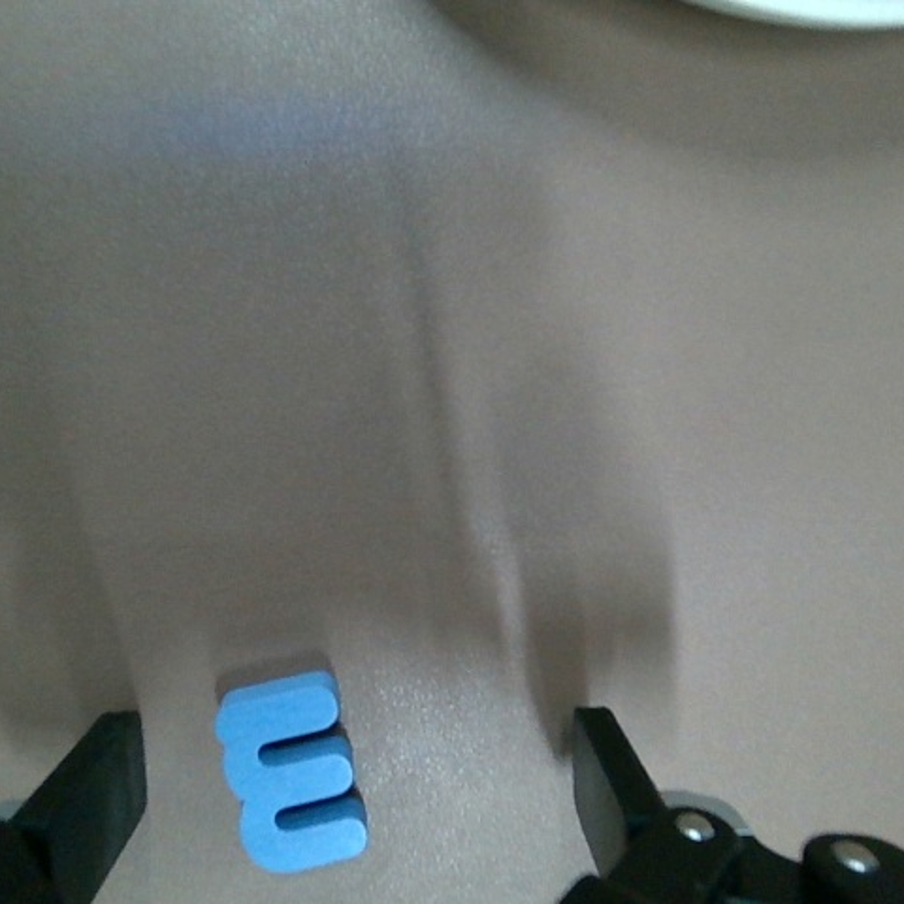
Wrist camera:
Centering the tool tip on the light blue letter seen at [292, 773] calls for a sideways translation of 1.2 cm to the left.
